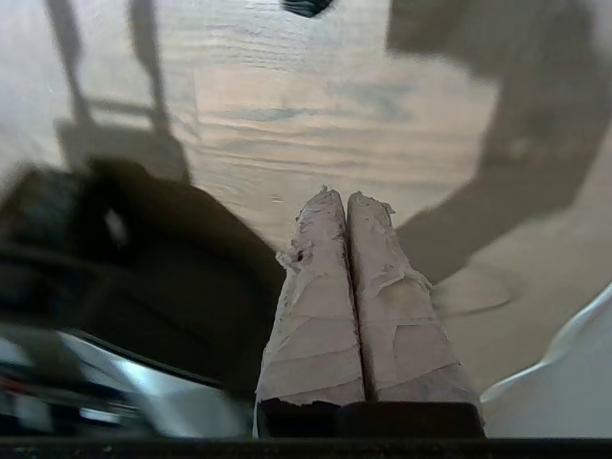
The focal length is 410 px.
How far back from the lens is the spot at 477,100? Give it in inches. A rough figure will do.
approx. 17 inches
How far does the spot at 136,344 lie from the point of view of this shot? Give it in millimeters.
approx. 376 millimeters
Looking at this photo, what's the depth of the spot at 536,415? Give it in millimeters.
approx. 765 millimeters
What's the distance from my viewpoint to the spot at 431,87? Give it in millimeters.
approx. 419 millimeters
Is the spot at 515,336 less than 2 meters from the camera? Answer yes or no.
yes
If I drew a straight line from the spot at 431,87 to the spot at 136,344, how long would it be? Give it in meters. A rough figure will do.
approx. 0.38 meters
